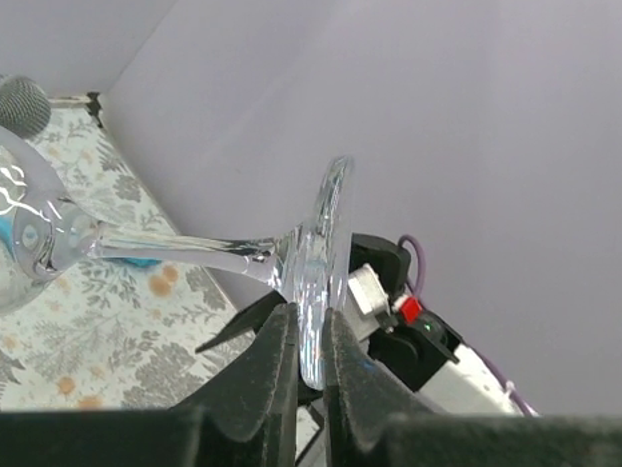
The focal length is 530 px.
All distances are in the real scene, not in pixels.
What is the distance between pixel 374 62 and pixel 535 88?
22.8cm

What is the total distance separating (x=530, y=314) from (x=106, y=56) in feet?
2.676

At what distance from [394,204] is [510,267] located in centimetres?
19.2

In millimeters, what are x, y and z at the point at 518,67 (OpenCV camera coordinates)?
(269, -215, 681)

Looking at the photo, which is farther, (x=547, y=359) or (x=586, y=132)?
(x=547, y=359)

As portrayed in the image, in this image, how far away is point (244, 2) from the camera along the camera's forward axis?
0.860 metres

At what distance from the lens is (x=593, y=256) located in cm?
69.3

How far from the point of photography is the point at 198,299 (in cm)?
86.9

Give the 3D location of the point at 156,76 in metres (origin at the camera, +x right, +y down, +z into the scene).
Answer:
(-0.280, -0.284, 0.965)

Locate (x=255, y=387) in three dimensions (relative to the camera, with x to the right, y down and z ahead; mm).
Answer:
(-9, 26, 87)

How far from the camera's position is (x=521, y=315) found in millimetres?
751

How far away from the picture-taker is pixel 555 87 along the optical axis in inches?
26.20

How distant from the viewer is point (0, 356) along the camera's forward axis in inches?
22.82

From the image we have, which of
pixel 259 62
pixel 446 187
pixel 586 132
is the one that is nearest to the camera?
pixel 586 132

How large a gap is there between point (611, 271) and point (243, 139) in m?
0.601

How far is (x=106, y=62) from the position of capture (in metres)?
0.935

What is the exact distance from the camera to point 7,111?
412 millimetres

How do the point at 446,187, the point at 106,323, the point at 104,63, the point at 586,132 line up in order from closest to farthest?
the point at 586,132 → the point at 106,323 → the point at 446,187 → the point at 104,63

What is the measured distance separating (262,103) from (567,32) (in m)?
0.461

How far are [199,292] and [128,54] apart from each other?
453mm

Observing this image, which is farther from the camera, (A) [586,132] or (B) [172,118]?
(B) [172,118]

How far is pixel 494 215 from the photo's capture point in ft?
2.412

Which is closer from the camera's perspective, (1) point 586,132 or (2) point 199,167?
(1) point 586,132
